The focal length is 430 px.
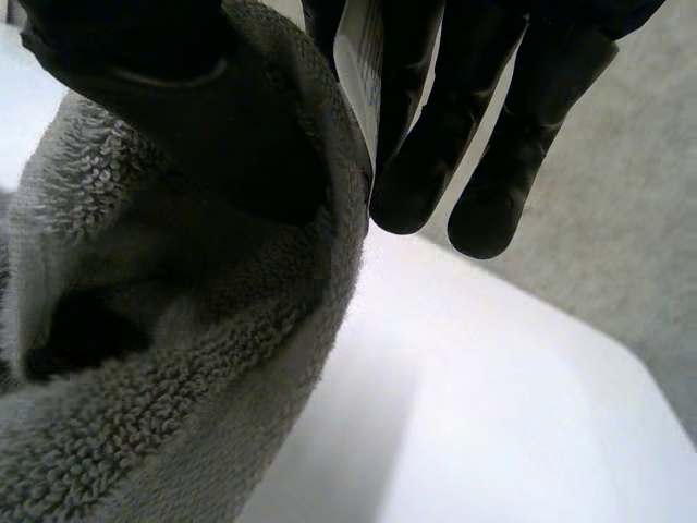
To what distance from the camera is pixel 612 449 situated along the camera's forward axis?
0.37 m

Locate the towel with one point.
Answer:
[163, 361]

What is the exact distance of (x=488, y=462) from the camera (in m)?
0.29

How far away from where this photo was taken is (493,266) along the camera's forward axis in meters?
0.66

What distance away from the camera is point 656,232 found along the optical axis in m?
0.58

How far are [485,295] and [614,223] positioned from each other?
0.698 ft

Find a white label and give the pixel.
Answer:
[361,55]

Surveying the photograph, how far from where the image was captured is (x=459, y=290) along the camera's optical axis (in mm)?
553

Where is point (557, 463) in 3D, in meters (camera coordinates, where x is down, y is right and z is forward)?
(0.154, 0.159, 0.318)

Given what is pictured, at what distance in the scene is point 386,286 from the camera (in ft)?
1.58

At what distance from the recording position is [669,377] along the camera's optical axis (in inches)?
24.78

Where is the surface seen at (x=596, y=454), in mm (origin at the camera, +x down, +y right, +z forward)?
(162, 207, 350)

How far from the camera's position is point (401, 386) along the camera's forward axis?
0.33m

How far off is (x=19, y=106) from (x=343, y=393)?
554mm

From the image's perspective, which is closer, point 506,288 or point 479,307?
point 479,307

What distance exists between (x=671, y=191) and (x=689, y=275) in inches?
4.78

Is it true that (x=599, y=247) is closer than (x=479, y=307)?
No

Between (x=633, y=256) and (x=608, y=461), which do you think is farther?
(x=633, y=256)

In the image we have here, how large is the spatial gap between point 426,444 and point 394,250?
337 millimetres
